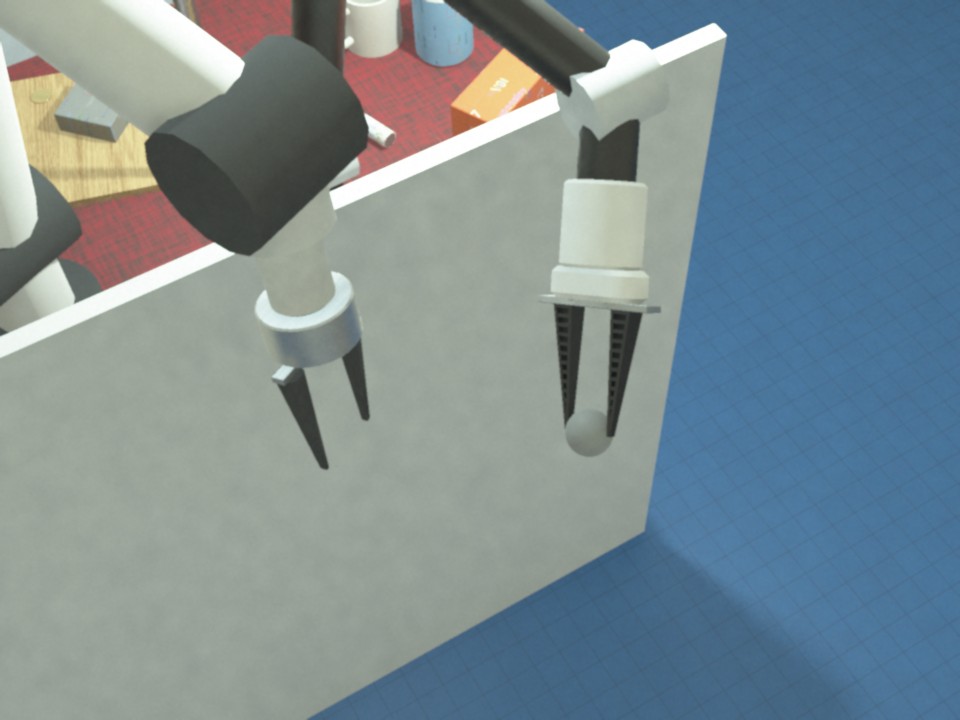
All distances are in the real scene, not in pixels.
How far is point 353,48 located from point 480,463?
1.820 feet

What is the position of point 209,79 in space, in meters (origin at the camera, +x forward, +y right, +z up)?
(0.902, -0.186, 0.193)

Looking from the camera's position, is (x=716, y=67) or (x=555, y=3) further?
(x=555, y=3)

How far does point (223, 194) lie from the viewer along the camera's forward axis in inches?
35.42

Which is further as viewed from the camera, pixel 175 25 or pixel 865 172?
pixel 865 172

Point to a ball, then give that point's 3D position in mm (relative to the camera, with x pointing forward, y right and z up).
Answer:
[588,433], at (1064, 88, -60)

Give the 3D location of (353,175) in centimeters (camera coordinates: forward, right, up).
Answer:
(140.5, -13.5, 19.7)

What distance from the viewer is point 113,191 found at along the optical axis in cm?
155.0

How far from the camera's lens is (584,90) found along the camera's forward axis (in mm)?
1019

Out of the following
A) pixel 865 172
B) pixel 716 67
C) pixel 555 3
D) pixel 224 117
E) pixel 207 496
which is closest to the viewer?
pixel 224 117

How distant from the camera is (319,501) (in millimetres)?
1503

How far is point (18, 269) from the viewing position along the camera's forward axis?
1.293m

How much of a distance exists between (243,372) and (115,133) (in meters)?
0.490

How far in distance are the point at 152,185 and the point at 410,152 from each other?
0.309 m

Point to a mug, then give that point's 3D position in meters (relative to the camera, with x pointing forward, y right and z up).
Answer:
[373,27], at (1.644, -0.133, 0.416)

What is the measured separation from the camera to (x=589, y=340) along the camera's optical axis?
155.8 cm

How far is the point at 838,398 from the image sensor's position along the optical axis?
2243 millimetres

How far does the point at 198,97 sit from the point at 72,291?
0.600m

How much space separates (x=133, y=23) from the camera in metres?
0.893
